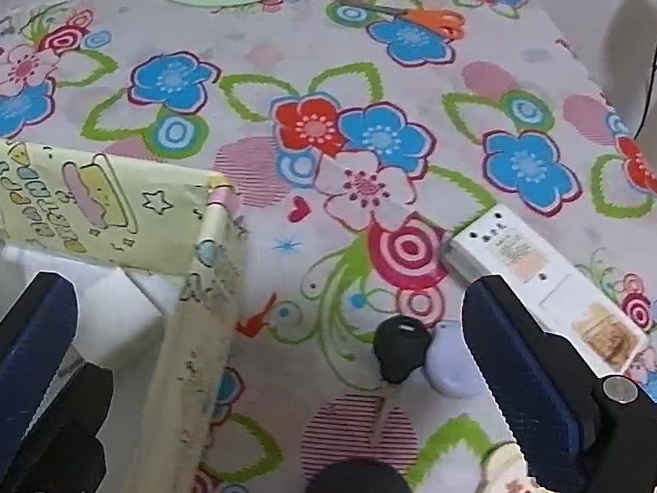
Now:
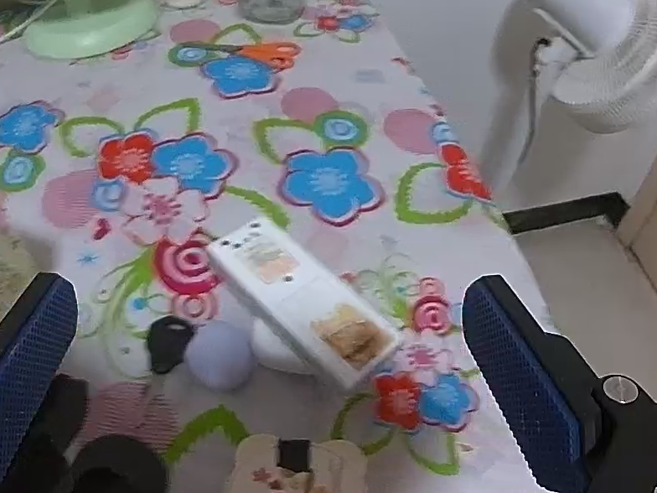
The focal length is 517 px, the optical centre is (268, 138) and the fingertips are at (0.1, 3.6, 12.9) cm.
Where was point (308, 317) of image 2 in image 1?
[568, 319]
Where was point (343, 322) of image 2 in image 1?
[598, 323]
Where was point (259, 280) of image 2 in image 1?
[517, 278]
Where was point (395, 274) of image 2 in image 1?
[603, 269]
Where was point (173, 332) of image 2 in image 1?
[404, 334]
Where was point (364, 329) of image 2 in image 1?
[617, 330]
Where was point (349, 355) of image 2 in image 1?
[609, 358]
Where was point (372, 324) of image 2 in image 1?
[622, 324]
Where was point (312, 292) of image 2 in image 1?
[566, 291]
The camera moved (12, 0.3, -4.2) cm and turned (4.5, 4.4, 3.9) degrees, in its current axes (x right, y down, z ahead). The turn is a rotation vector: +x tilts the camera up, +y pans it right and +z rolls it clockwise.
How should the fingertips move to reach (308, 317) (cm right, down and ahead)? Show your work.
Match in image 1: (568, 319)
Lens distortion: too large to triangulate
Depth by eye ≈ 26.2 cm
Right of the camera ≈ 2.2 cm
Down from the camera ≈ 9.5 cm
From the fingertips = (right, down, depth) - fingertips = (2.2, 9.5, 26.2) - (0.1, 3.6, 12.9) = (2.1, 5.9, 13.3) cm
Would the fingertips close on that exact spot? no
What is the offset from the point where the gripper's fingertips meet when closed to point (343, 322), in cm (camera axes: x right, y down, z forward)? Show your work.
Match in image 1: (598, 323)
Lens distortion: too large to triangulate
Depth by eye ≈ 26.0 cm
Right of the camera ≈ 4.0 cm
Down from the camera ≈ 9.7 cm
From the fingertips = (right, down, depth) - fingertips = (4.0, 9.7, 26.0) - (0.1, 3.6, 12.9) = (3.9, 6.1, 13.1) cm
Would the fingertips close on that exact spot? no
